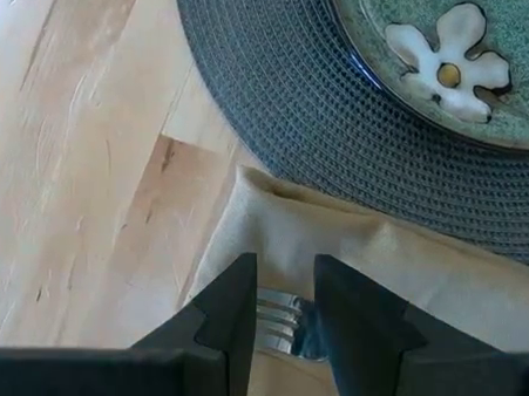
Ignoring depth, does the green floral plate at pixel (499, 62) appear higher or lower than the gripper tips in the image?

Higher.

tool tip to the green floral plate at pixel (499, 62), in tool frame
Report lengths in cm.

Right 12.7 cm, up 5.9 cm, forward 12.8 cm.

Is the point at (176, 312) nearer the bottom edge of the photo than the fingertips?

Yes.

